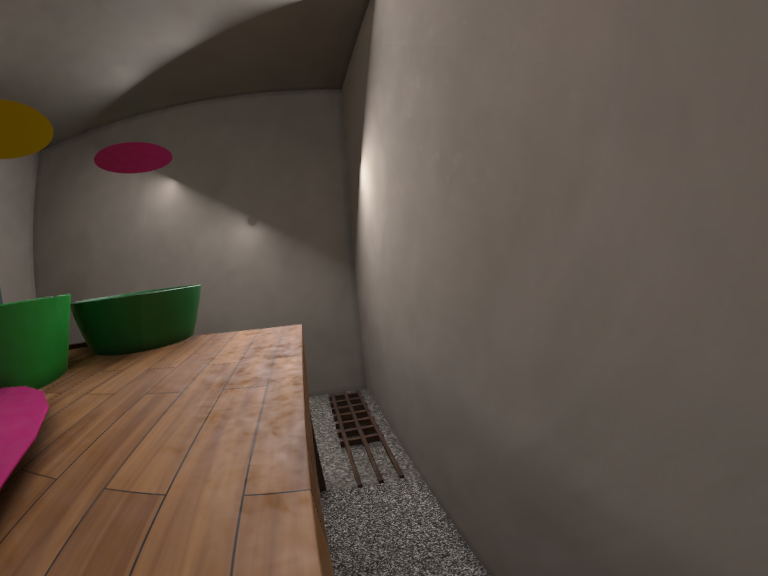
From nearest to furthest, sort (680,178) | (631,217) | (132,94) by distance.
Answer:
1. (680,178)
2. (631,217)
3. (132,94)

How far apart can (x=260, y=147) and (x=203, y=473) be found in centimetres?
216.1

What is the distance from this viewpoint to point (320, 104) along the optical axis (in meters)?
2.009

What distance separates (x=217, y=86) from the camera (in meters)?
1.643

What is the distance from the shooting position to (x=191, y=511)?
19.9cm

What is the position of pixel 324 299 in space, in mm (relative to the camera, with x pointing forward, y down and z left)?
(2120, 80, 412)

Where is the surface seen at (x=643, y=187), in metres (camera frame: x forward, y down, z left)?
(0.256, -0.116, -0.299)

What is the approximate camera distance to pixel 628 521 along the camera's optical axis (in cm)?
25.2

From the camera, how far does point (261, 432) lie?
0.365 metres

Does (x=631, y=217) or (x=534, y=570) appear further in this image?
(x=534, y=570)

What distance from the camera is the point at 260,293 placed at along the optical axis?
200.1 centimetres

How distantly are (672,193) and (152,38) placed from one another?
83.95 inches

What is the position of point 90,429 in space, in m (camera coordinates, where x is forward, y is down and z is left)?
(0.300, 0.228, 0.472)

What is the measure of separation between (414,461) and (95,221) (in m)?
2.696

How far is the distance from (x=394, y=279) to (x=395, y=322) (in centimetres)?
19.0

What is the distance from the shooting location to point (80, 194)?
1.530 meters

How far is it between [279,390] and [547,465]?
0.509 meters

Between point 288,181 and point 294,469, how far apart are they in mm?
2033

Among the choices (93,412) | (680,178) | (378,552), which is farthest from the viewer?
(378,552)

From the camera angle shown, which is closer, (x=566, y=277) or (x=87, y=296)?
(x=566, y=277)

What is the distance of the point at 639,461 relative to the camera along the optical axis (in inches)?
10.33

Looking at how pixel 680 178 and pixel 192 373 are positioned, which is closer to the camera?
pixel 680 178

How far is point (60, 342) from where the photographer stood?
50.5cm
